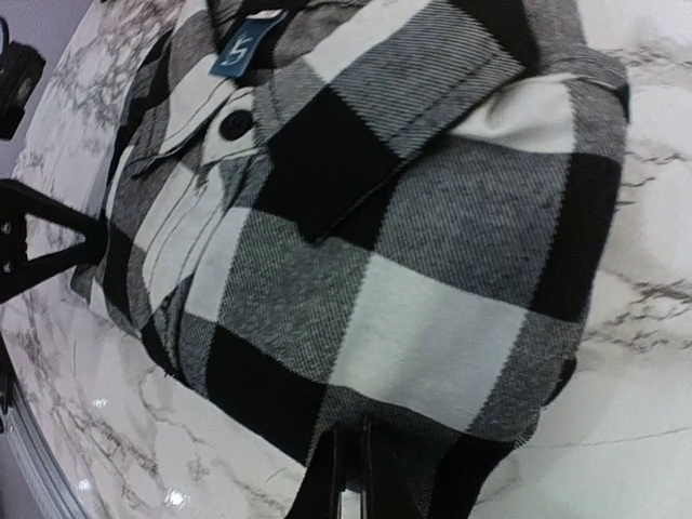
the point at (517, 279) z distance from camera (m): 0.072
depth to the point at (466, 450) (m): 0.078
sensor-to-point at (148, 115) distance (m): 0.142
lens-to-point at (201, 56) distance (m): 0.127
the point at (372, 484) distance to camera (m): 0.064
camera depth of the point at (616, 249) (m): 0.100
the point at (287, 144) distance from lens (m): 0.097
